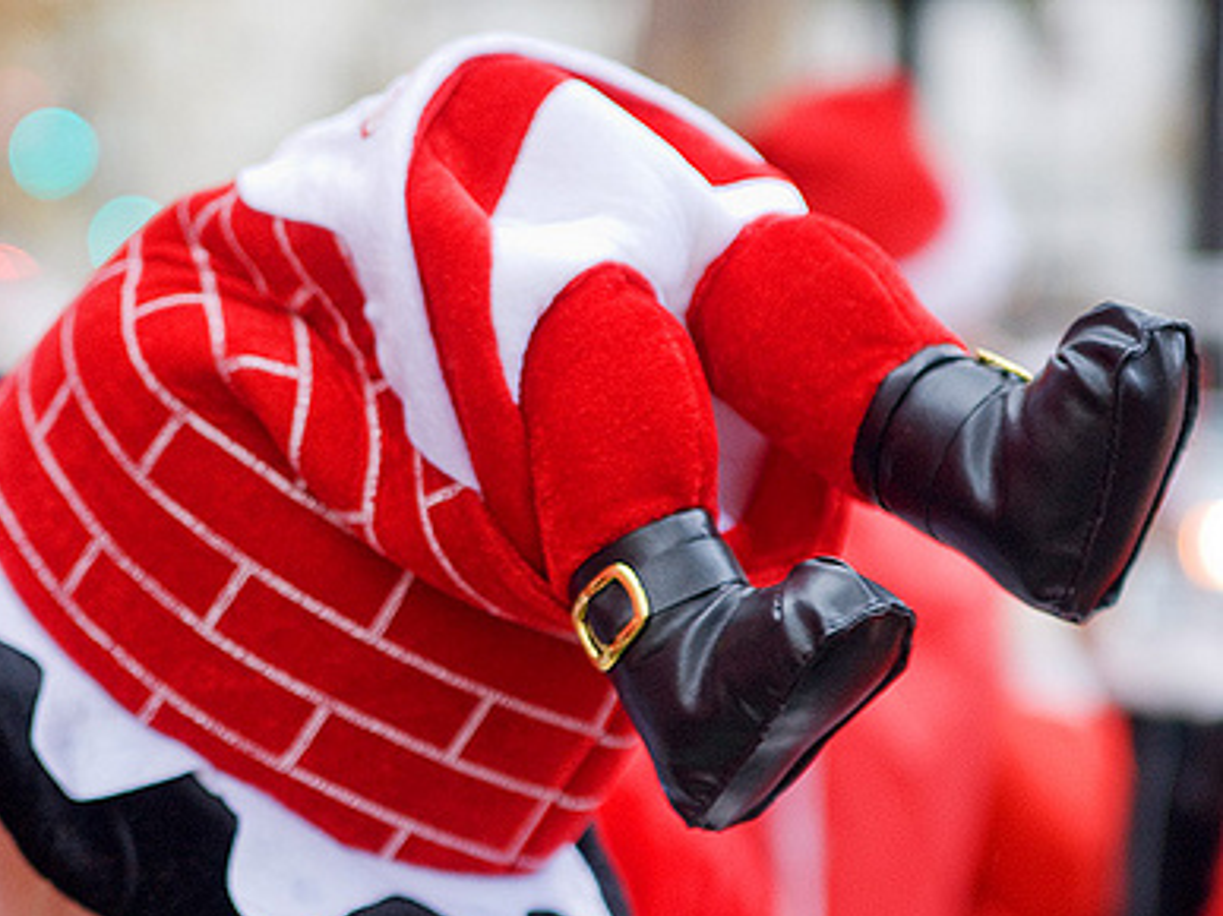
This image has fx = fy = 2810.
The gold buckle @ 627,630 measures 1.0 inches across.
The camera's distance to the gold buckle @ 627,630 comes out to 35.7 inches.
